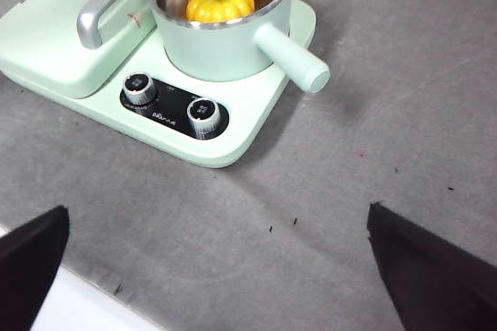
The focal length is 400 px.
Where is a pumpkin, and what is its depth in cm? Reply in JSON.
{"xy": [219, 2], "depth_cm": 46.1}
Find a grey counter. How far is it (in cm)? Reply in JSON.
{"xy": [389, 132], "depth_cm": 45.9}
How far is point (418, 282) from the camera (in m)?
0.10
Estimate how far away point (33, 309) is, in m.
0.10
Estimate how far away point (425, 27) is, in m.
0.54
